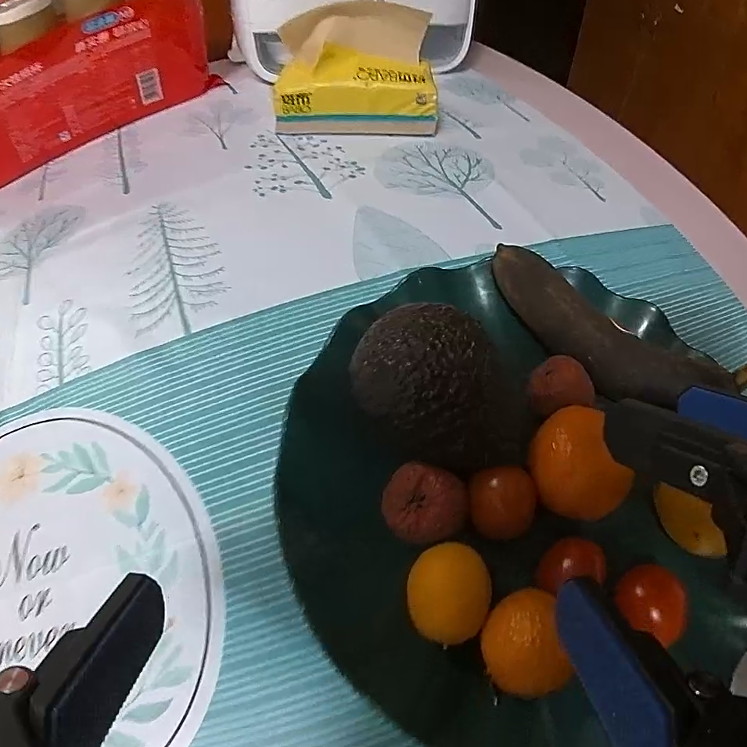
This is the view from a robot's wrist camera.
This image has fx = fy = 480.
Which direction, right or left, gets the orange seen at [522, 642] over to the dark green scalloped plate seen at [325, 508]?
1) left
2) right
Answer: 1) left
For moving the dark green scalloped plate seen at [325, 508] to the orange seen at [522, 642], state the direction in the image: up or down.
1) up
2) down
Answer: 2) down
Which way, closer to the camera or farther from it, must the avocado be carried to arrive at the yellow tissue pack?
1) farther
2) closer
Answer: 1) farther
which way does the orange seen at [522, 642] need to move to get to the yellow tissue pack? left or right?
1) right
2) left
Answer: 2) left
